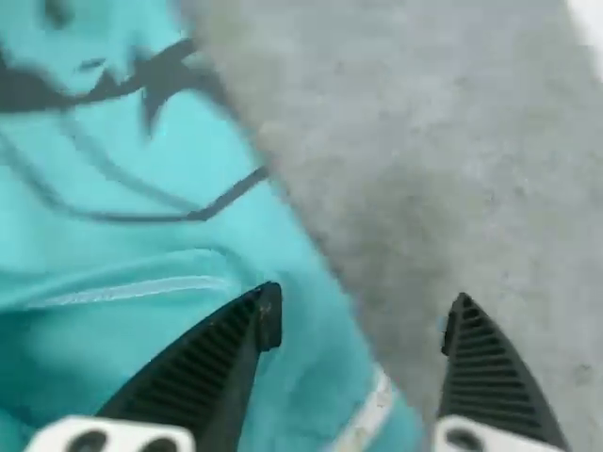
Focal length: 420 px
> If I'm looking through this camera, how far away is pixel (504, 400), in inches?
That's 3.3 in.
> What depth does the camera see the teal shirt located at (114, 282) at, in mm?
I'd estimate 137 mm.
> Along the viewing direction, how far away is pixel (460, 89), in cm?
Roughly 20.9 cm.
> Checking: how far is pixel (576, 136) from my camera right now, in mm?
Depth: 242 mm.
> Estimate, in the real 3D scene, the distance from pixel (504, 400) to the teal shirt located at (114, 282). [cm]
That's roughly 11.5 cm.
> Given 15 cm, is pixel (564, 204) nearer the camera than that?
no
